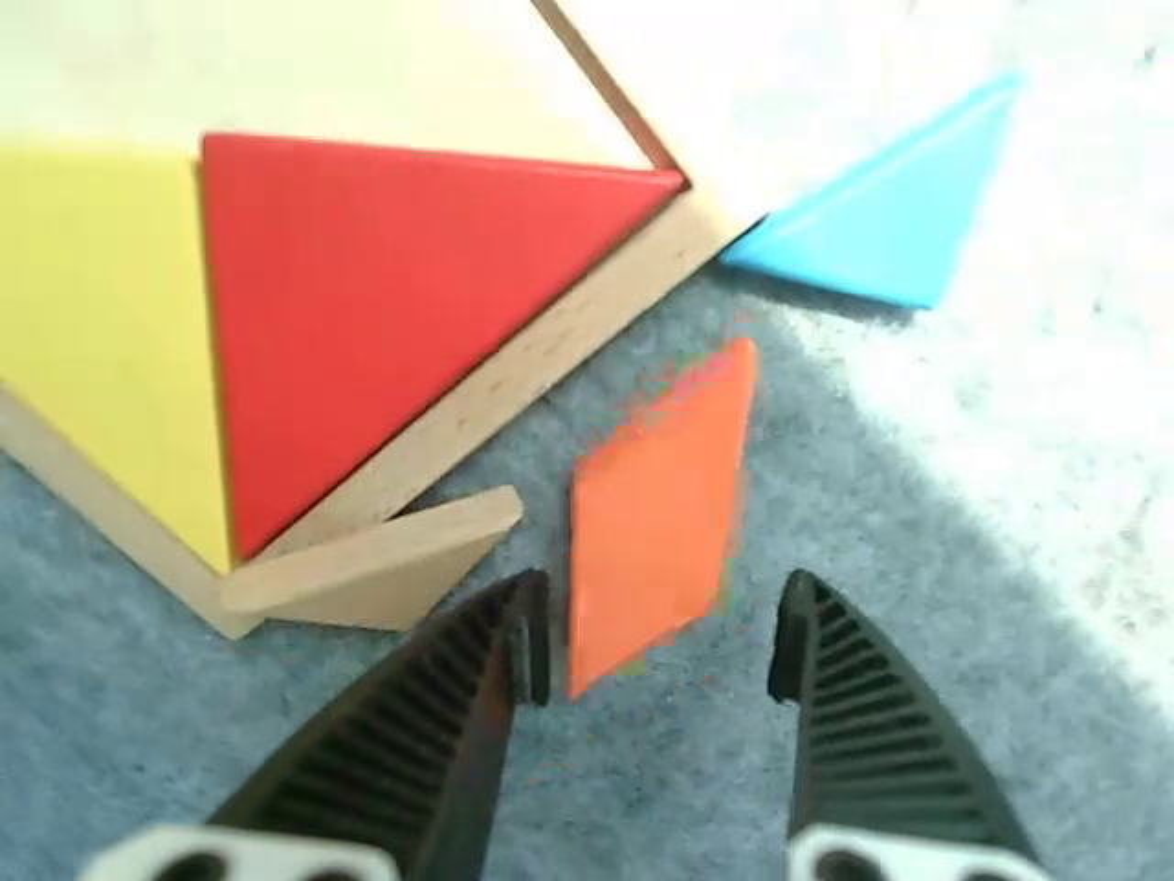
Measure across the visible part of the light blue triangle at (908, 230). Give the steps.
Actual size ≈ 2.3 cm
Edge pixels: (864, 159), (944, 289)
Size in pixels = √((944 - 864)² + (289 - 159)²) = 153 px
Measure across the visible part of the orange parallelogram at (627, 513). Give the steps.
Actual size ≈ 2.9 cm
Edge pixels: (567, 506), (736, 528)
Size in pixels = √((736 - 567)² + (528 - 506)²) = 170 px
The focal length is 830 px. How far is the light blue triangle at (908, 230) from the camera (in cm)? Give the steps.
Depth = focal length · actual size / size in pixels = 830 · 2.3 / 153 = 12.5 cm
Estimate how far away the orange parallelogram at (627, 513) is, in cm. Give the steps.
Depth = focal length · actual size / size in pixels = 830 · 2.9 / 170 = 14.2 cm
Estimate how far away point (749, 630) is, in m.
0.158
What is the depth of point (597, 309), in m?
0.127
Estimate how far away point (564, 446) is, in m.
0.144
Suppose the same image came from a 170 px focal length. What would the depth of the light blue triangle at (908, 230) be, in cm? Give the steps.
Depth = focal length · actual size / size in pixels = 170 · 2.3 / 153 = 2.6 cm
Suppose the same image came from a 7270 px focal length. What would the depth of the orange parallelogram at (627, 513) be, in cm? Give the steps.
Depth = focal length · actual size / size in pixels = 7270 · 2.9 / 170 = 124.0 cm
